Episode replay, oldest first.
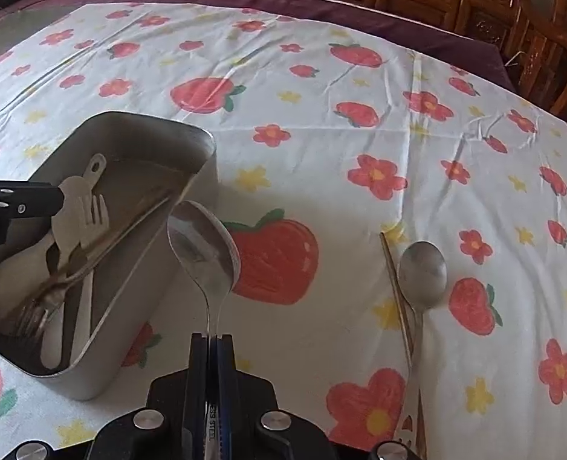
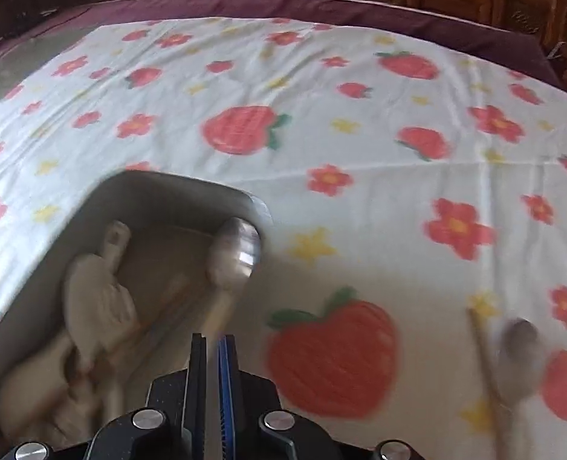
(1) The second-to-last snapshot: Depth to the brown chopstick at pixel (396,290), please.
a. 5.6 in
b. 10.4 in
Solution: b
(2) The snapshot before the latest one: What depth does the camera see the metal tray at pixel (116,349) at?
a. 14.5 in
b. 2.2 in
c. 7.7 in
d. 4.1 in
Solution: c
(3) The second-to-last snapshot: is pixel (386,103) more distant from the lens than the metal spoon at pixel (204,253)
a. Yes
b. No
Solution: a
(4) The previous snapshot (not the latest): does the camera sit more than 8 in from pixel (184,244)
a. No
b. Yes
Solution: a
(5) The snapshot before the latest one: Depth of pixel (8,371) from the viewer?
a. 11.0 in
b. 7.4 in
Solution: b
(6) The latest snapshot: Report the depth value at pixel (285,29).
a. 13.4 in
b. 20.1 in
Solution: b
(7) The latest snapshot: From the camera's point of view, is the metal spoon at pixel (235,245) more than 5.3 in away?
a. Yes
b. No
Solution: a
